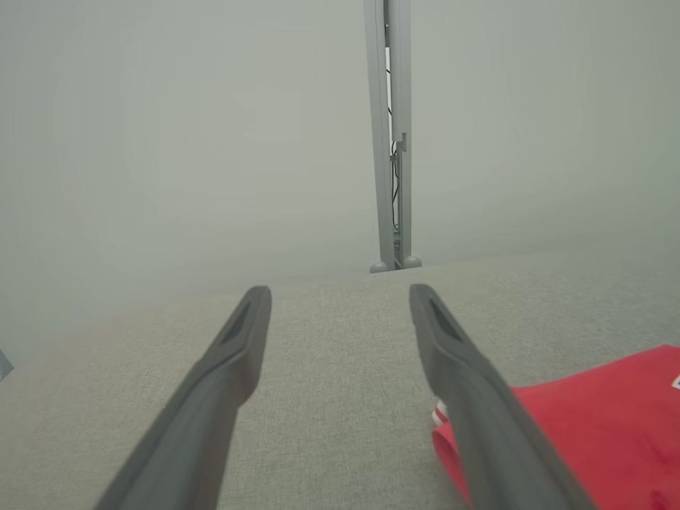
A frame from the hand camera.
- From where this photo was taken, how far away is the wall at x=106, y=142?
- 63.7 centimeters
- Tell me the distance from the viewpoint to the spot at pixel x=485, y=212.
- 73.2 centimeters
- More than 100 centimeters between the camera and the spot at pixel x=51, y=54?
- nope
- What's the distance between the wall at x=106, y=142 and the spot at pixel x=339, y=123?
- 42.6 centimeters
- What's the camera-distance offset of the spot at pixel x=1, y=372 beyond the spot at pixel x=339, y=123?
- 21.5 centimeters
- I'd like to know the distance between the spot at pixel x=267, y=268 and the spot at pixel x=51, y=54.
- 52.0 centimeters
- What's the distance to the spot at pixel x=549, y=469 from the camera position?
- 5.2 centimeters
